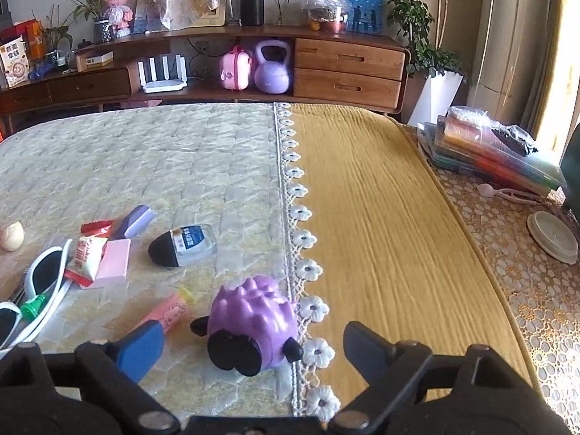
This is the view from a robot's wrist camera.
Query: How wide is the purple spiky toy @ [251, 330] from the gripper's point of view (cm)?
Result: 4.9 centimeters
